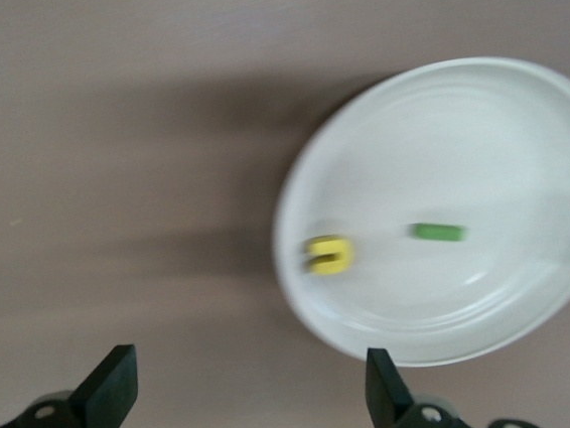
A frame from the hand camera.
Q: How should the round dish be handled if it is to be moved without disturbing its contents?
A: It should be kept level and moved slowly so that nothing slides off.
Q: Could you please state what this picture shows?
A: The picture shows a white plate holding a small yellow piece and a small green piece, viewed from above with two dark gripper fingers at the bottom edge.
Q: So how far away from us is point (150, 292) in this picture, in centimetres? Digits only.
A: 26.5
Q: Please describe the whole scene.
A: A white plate rests on a plain brownish surface, with a small yellow U-shaped piece and a small green bar-shaped piece on it. Two dark gripper fingers are visible along the bottom edge, and a soft shadow falls to the left of the plate. The image is somewhat blurred.
Q: farther from camera: point (214, 367) than the beige plate at pixel (520, 102)? Reply YES or NO.
A: YES
Q: Next: depth of point (399, 210) minus depth of point (457, 425). In centimetres, please. Digits only.
A: 14.0
